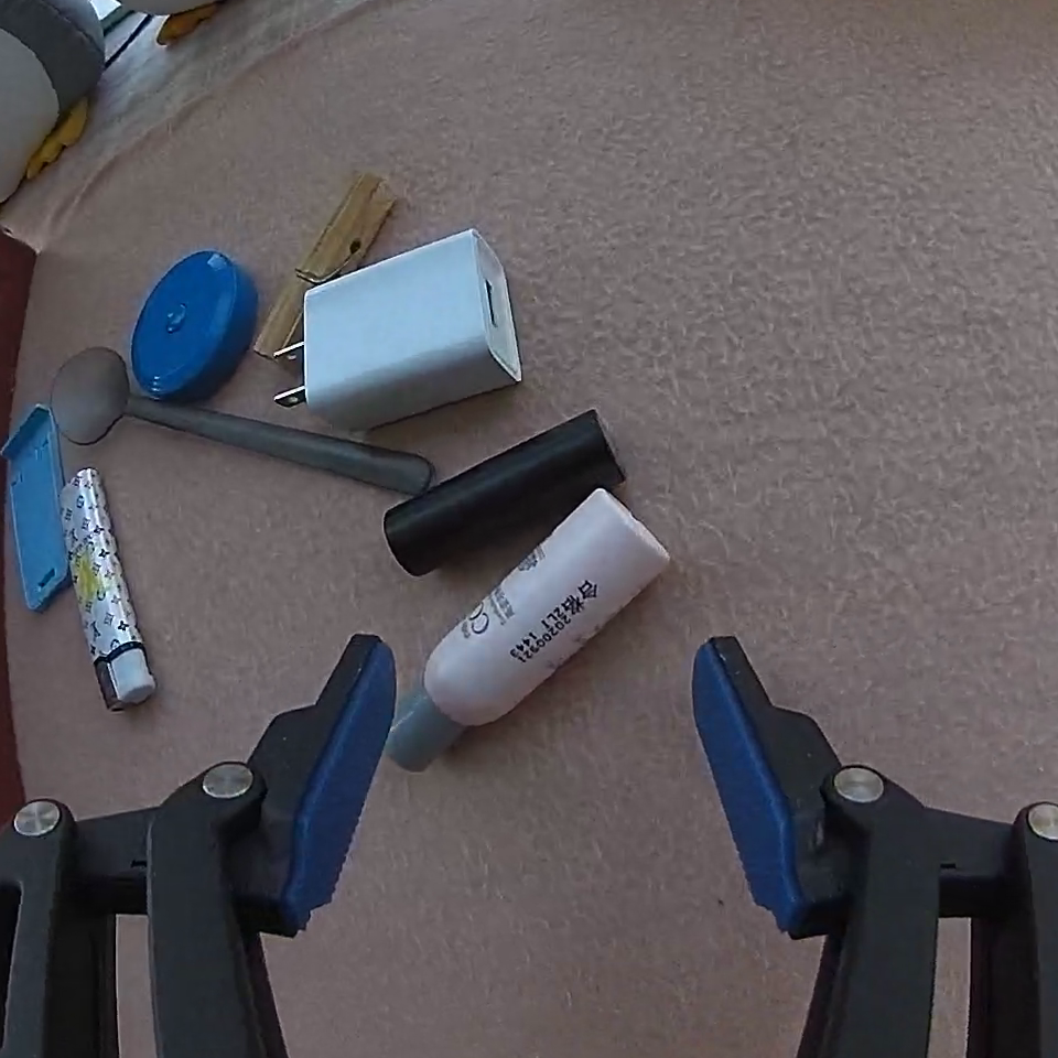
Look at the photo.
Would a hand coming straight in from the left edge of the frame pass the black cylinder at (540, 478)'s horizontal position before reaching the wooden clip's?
No.
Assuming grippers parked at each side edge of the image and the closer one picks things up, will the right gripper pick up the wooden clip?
No.
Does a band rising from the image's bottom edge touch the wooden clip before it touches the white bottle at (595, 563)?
No.
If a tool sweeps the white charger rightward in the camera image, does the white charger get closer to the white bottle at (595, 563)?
Yes.
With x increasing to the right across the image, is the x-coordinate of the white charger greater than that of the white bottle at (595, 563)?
No.
